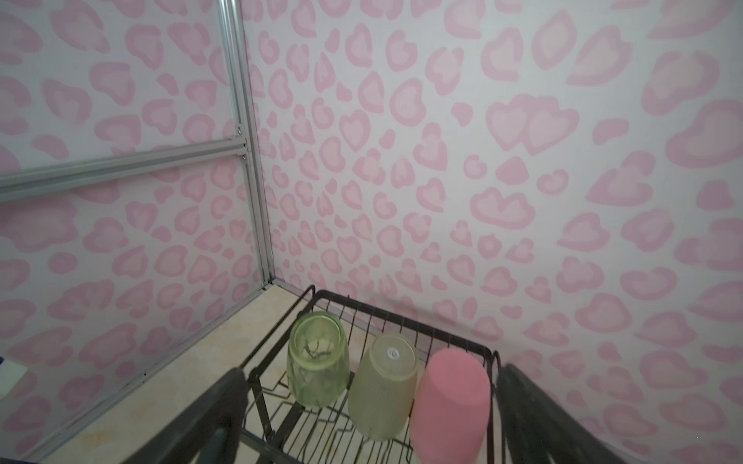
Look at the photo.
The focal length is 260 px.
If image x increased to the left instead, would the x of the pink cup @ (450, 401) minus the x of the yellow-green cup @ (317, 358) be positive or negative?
Negative.

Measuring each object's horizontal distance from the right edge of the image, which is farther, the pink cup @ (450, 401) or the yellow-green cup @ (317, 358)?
The yellow-green cup.

